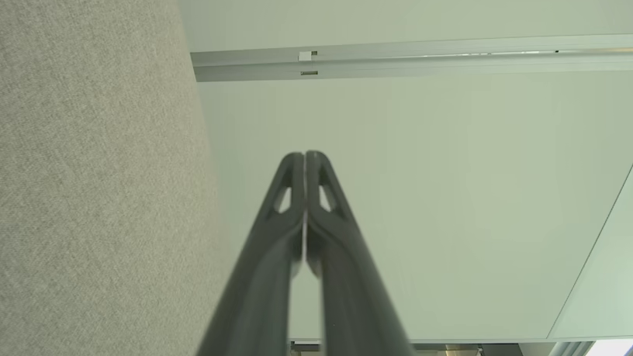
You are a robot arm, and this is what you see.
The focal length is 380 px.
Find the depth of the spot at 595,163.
It's roughly 0.835 m from the lens.

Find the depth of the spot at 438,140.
It's roughly 0.800 m from the lens.

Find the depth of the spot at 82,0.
It's roughly 0.207 m from the lens.

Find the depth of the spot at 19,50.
It's roughly 0.164 m from the lens.

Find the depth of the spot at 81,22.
It's roughly 0.208 m from the lens.

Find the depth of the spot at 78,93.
It's roughly 0.208 m from the lens.

